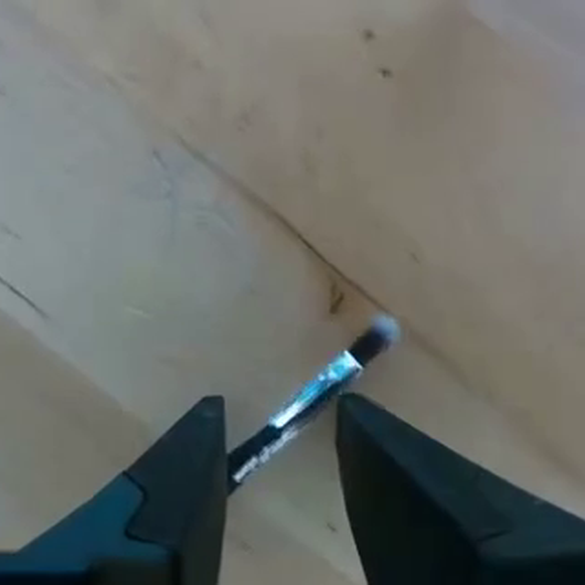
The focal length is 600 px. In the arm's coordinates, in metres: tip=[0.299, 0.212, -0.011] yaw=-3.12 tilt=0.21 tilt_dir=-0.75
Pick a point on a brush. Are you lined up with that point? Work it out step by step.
Brush: at (253, 454)
Where the gripper would land: (293, 423)
Offset right in the picture ≈ -0.007 m
Offset up in the picture ≈ -0.005 m
Picture right, in the arm's axes = (cos(yaw), sin(yaw)) = (cos(-3.12), sin(-3.12)) = (-1.000, -0.022)
Picture up, in the arm's axes = (-sin(yaw), cos(yaw)) = (0.022, -1.000)
Move = offset right × picture right + offset up × picture up = -0.007 × (-1.000, -0.022) + (-0.005) × (0.022, -1.000) = (0.007, 0.005) m
Goal = tip + move = (0.299, 0.212) + (0.007, 0.005) = (0.306, 0.217) m
Distance to move = √(0.007² + 0.005²) = 0.009 m
Lined up (within 0.02 m)? 0.009 < 0.02, so yes
